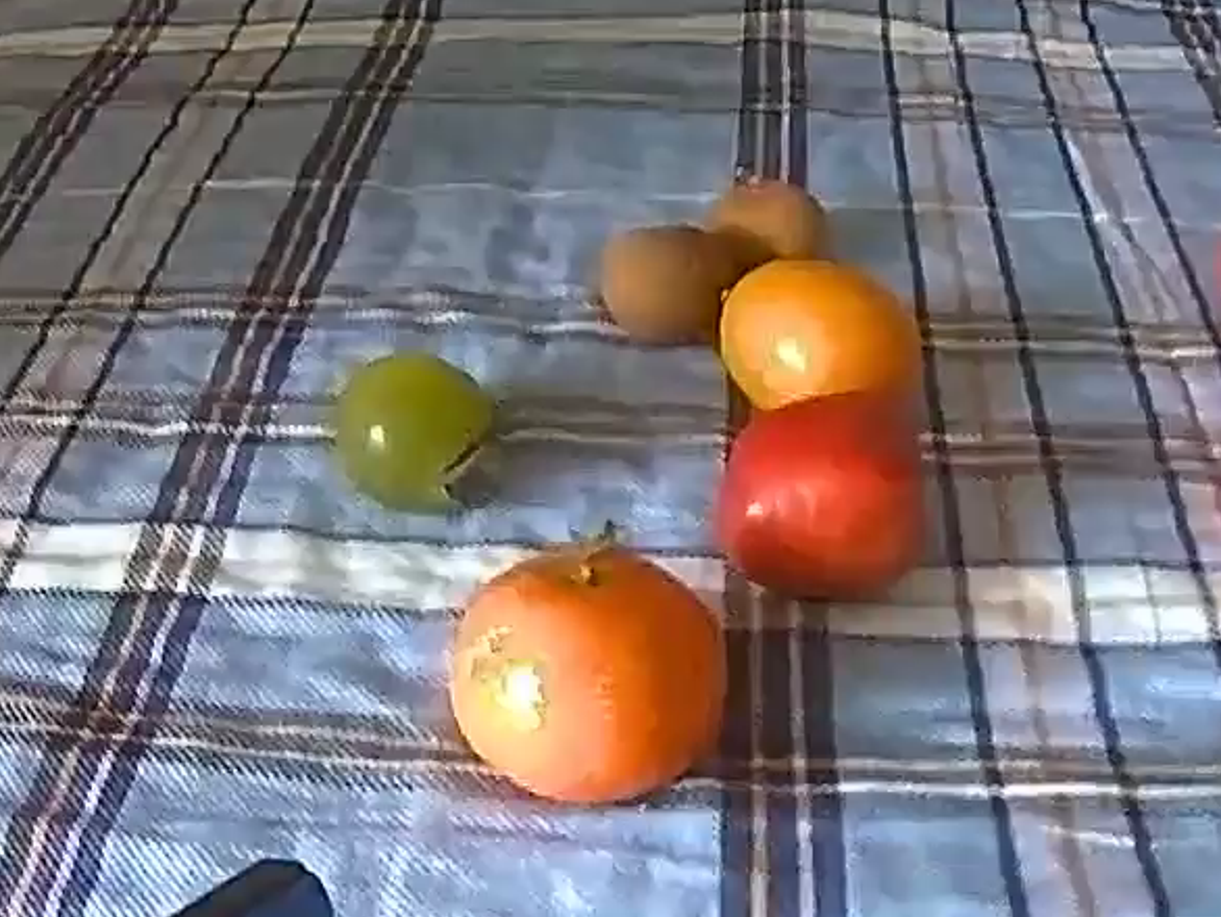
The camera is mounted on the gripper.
If you cut the photo in half but wanted to keep the red apple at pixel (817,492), which half would you keep, left or right? -> Right.
If the orange fruit at pixel (586,661) were turned to face the red apple, would it be facing to the right or left in the photo? -> Right.
Scanning upward from the bottom edge of the image, which of the orange fruit at pixel (586,661) or the red apple do you hit first? -> The orange fruit.
